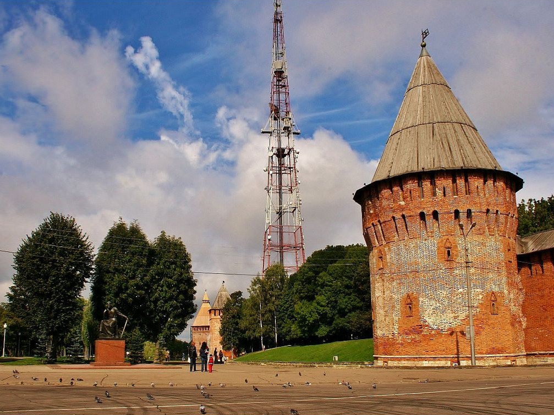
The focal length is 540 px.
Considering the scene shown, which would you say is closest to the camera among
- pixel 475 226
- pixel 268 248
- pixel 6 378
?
pixel 6 378

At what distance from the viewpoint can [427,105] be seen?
35397 mm

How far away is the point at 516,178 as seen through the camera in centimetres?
3353

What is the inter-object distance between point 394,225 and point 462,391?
59.3ft

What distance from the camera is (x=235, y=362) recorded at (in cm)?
5636

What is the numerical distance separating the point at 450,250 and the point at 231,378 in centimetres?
1603

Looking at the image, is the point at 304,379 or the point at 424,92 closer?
the point at 304,379

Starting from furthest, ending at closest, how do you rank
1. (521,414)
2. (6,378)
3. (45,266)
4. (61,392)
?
(45,266) → (6,378) → (61,392) → (521,414)

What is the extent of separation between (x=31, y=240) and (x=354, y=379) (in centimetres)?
2877

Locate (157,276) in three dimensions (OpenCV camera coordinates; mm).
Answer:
(-10461, 5999, 46406)

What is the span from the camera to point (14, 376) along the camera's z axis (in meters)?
20.2

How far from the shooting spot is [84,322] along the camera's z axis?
68.7 meters

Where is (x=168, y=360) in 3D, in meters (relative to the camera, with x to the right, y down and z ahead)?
(-11.17, 15.76, 54.86)

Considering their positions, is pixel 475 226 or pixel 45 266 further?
pixel 45 266

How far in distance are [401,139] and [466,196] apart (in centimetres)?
598

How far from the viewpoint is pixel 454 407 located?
1155 centimetres

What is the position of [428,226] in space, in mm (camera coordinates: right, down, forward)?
(8812, 1125, 31554)

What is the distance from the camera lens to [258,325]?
65.9 m

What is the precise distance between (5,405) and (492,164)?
29490mm

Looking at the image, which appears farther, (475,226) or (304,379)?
(475,226)

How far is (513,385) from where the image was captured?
55.8ft

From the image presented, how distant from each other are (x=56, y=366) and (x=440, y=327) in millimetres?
21613

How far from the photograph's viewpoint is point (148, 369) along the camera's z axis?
2750cm
